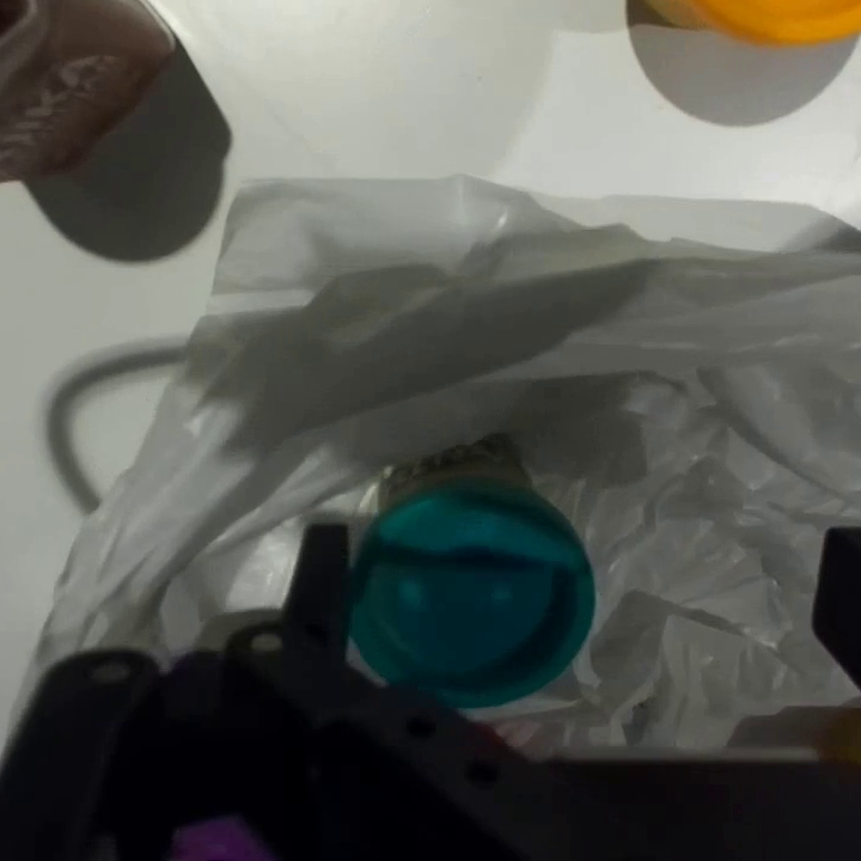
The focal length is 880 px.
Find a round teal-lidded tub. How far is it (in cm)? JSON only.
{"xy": [471, 597], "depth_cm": 17.9}
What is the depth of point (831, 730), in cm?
24.4
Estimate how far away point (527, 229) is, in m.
0.206
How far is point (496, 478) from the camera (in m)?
0.185
